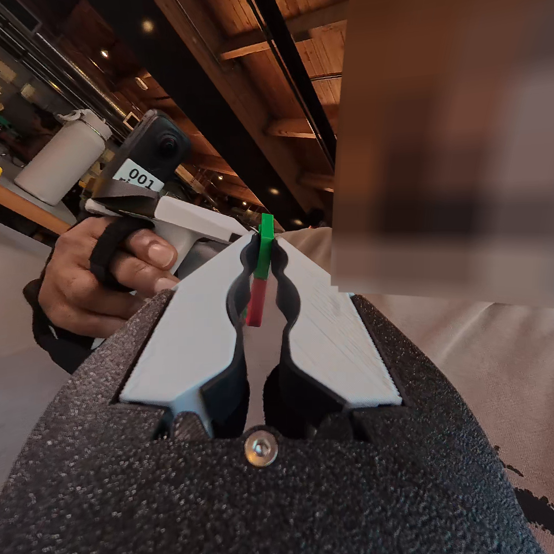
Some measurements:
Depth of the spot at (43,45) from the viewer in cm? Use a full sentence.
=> The spot at (43,45) appears at a camera distance of 467.7 centimetres.
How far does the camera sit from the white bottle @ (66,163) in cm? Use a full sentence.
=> The white bottle @ (66,163) appears at a camera distance of 64.1 centimetres.
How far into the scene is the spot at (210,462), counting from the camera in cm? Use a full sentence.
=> Looking through the camera, the spot at (210,462) is about 5.1 centimetres away.
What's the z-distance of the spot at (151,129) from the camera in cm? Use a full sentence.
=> From the lens, the spot at (151,129) is about 22.9 centimetres away.
